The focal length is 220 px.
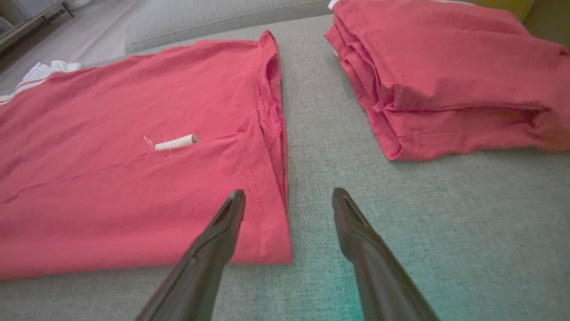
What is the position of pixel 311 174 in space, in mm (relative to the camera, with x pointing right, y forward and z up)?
(17, 143, 2)

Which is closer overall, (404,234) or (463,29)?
(404,234)

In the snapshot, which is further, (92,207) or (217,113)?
(217,113)

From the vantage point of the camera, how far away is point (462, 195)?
125 mm

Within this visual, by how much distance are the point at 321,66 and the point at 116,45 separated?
180.1 centimetres

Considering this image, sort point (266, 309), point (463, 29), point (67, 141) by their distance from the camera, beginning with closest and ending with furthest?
1. point (266, 309)
2. point (463, 29)
3. point (67, 141)

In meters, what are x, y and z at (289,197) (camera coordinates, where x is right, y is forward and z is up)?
(0.003, 0.136, -0.012)

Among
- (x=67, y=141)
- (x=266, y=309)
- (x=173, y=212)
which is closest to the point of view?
(x=266, y=309)

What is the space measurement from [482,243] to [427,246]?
29mm

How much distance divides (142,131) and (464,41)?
0.253m

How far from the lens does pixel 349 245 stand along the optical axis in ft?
0.269

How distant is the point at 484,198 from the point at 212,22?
1.755ft

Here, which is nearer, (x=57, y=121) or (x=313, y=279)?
(x=313, y=279)

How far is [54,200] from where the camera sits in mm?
147

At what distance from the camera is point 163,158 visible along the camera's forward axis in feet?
0.496

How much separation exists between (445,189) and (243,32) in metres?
0.305

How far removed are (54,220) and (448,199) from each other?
0.816 feet

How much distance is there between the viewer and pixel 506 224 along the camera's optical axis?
0.114 meters

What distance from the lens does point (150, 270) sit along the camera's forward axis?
0.409ft

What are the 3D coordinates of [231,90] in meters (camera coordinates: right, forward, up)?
(-0.048, 0.197, 0.079)

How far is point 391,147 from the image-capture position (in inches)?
5.62

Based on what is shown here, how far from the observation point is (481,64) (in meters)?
0.137

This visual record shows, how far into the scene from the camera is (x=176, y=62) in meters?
0.230
